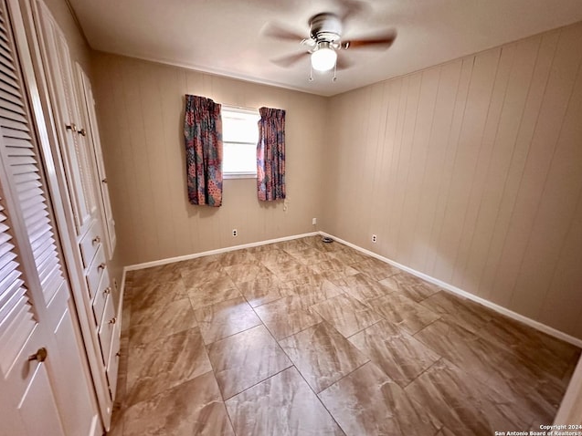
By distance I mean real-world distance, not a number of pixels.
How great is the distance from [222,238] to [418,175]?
2781 mm

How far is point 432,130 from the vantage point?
103 inches

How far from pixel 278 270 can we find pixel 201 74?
8.67 feet

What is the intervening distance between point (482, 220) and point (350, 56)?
2102 mm

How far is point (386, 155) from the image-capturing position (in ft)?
10.3

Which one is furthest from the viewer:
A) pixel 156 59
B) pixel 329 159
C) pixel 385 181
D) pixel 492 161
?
pixel 329 159

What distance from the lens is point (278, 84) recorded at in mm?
3379

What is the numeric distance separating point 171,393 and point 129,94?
9.58 ft

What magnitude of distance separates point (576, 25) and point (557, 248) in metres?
1.67

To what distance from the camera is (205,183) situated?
315 cm

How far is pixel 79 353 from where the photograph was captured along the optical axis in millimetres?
1020

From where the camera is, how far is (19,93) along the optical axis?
29.6 inches

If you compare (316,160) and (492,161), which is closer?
(492,161)

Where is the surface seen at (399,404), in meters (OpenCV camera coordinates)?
(0.65, 1.11, 1.39)

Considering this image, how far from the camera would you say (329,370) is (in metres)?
1.60

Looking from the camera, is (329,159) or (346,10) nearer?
(346,10)

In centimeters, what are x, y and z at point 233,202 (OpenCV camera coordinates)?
(-86, -24, 350)

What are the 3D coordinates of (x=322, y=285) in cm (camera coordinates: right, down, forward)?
(36, 78, 268)

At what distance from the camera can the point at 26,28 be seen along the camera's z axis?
83cm

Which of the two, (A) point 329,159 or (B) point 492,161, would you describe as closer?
(B) point 492,161

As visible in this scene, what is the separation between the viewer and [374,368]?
5.33ft

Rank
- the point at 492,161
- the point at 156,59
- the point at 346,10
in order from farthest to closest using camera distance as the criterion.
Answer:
the point at 156,59 > the point at 492,161 > the point at 346,10

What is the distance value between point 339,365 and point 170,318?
1.49 m
